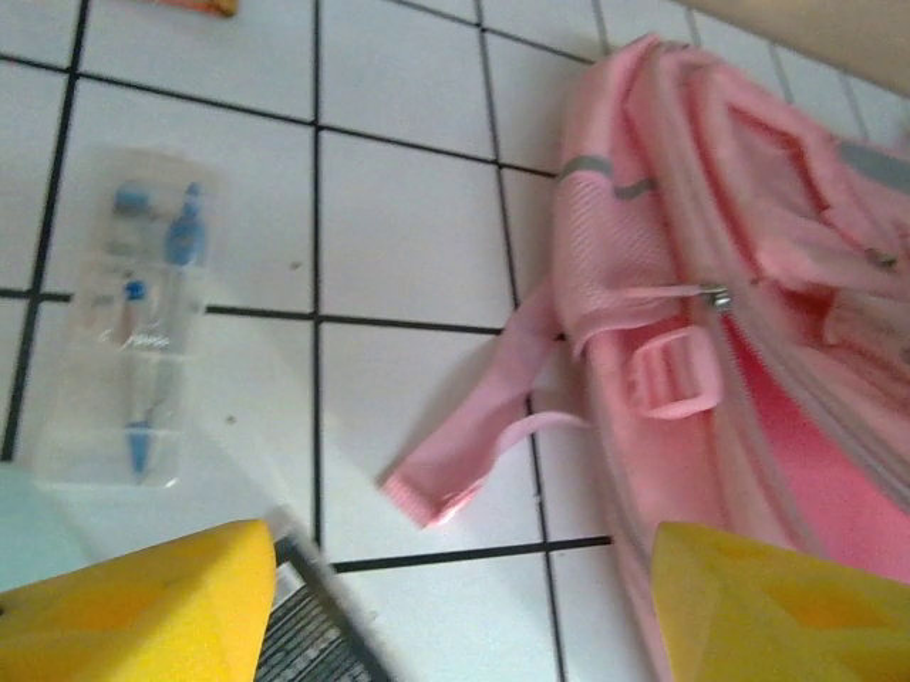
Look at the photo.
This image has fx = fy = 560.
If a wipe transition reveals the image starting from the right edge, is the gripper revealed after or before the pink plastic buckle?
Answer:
after
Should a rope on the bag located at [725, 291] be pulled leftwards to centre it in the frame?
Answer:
yes
